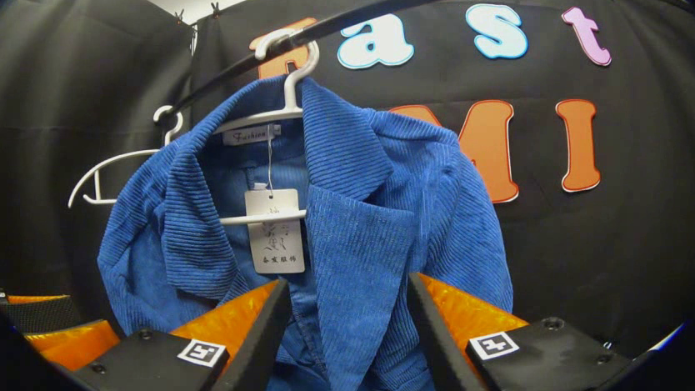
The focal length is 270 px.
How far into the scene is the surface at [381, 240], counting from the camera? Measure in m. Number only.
0.214
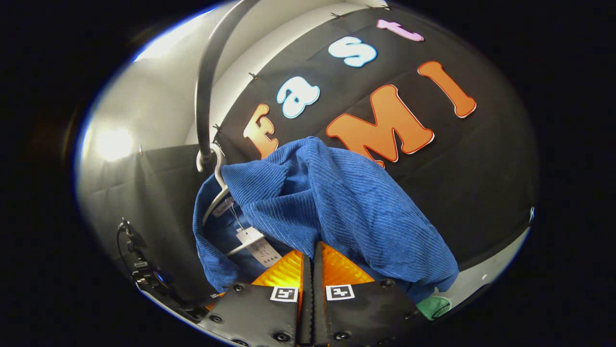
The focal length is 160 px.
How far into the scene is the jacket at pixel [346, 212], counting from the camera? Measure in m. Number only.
0.152
